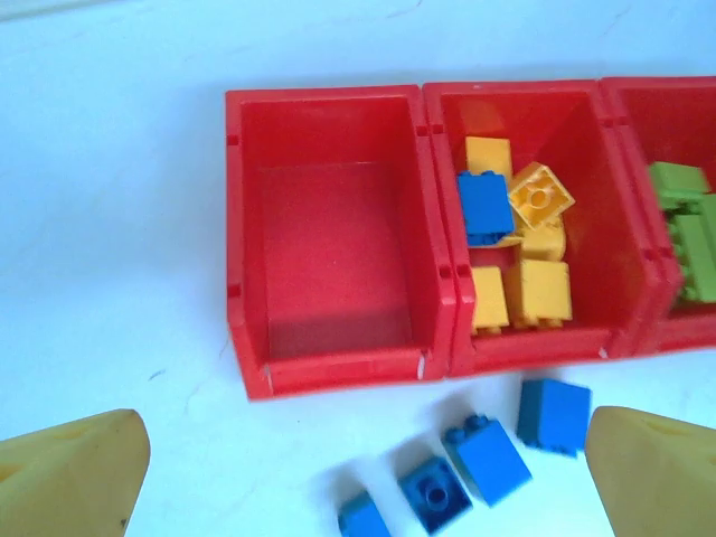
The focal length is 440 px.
With the blue lego located at (483, 453) and the yellow brick located at (488, 153) compared, the object at the smaller distance from the fingertips is the blue lego.
For the yellow brick located at (488, 153) versus the blue brick located at (555, 408) in the camera frame, the vertical direction is up.
For horizontal centring in the image, the blue brick located at (555, 408) has to move to the left.
